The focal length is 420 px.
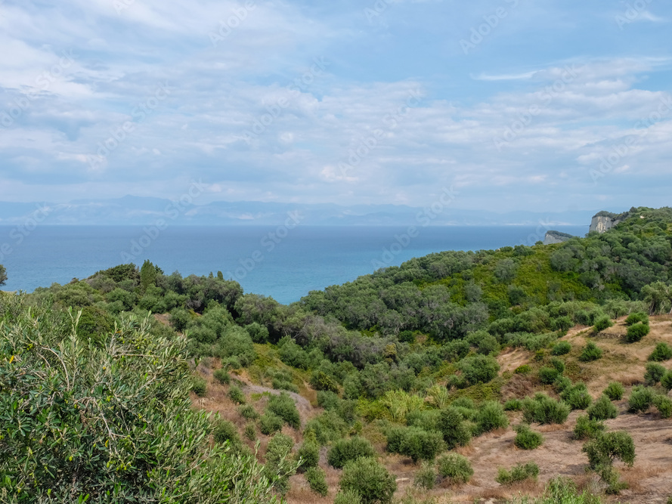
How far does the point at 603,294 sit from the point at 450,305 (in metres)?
20.9

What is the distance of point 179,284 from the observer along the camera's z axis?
4906 cm

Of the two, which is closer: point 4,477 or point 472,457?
point 4,477

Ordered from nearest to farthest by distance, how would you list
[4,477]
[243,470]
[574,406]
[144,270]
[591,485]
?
[4,477] < [243,470] < [591,485] < [574,406] < [144,270]

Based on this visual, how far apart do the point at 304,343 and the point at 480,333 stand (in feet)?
58.0

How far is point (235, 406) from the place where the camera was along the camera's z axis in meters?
21.8

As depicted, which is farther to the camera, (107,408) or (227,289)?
(227,289)

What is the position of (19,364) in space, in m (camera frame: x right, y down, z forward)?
(-3.87, 1.38, 5.07)

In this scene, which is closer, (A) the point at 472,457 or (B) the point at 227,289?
(A) the point at 472,457

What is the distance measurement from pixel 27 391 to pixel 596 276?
6490cm

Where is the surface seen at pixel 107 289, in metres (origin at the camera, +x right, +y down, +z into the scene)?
(-25.01, 4.08, 45.58)

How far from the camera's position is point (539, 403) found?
20.4 m

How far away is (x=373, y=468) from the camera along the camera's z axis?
41.0ft

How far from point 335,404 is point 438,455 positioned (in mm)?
12331

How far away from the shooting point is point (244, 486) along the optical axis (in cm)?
620

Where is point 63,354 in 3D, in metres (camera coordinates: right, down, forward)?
(-3.48, 1.31, 5.30)

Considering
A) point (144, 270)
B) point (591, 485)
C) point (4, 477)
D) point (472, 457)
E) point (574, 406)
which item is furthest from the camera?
point (144, 270)

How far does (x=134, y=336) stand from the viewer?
6.30m

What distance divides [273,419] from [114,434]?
16.4m

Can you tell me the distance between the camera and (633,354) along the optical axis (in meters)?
25.4

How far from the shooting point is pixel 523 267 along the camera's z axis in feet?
197

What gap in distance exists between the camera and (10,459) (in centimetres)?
494

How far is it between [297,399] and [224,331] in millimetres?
14048
